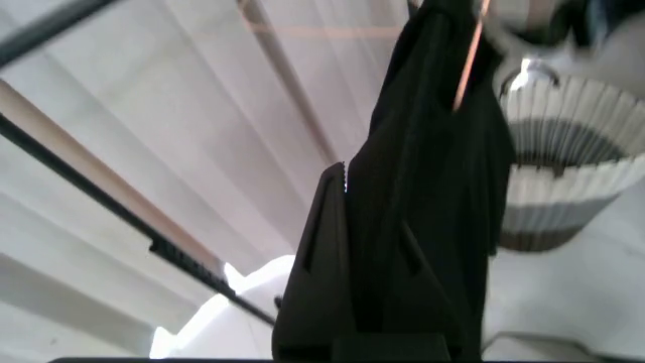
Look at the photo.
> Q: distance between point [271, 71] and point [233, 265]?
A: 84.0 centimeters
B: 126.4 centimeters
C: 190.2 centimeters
A
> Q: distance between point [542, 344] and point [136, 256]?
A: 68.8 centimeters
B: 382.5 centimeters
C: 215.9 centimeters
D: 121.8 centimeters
D
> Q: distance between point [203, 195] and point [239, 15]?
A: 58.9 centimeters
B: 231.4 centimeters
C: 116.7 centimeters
A
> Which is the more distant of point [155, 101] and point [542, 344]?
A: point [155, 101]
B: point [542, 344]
A
